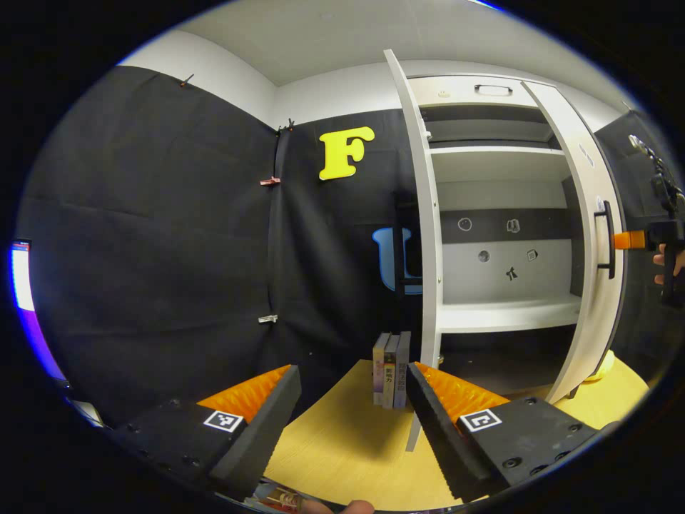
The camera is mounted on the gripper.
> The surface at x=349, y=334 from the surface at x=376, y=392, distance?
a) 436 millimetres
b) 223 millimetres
a)
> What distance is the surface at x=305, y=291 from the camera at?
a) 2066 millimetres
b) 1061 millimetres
b)
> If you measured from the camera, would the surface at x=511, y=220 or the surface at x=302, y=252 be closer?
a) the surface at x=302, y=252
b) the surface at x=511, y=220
b)
